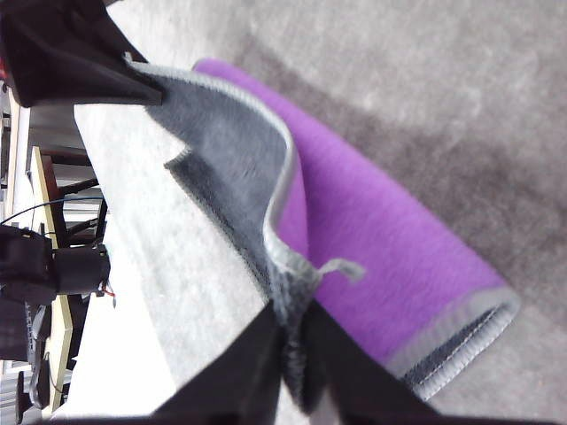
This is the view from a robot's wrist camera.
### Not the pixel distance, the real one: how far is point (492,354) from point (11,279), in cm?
50.0 cm

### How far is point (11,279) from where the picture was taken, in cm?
45.5 cm

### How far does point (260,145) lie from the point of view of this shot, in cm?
22.0 cm

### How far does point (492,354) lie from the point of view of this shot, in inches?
5.5 in

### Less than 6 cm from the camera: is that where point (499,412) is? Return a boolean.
False

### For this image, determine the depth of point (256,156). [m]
0.227 m

